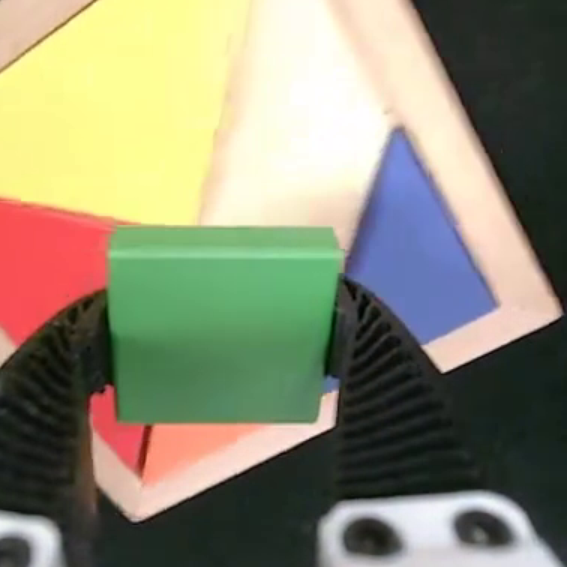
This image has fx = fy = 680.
Estimate depth: the green square at (218, 311).

11.8 centimetres

teleop here, will the green square at (218, 311) fit between the pads at 2 centimetres open? Write 1 for yes and 0 for no.

0

